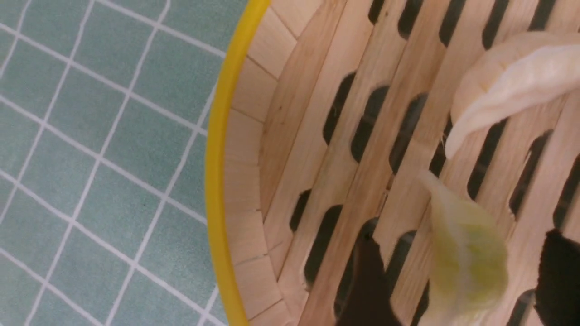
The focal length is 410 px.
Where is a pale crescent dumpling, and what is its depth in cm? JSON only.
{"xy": [524, 73], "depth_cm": 13.3}
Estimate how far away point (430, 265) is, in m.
0.143
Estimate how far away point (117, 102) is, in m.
0.234
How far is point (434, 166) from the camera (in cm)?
14.9
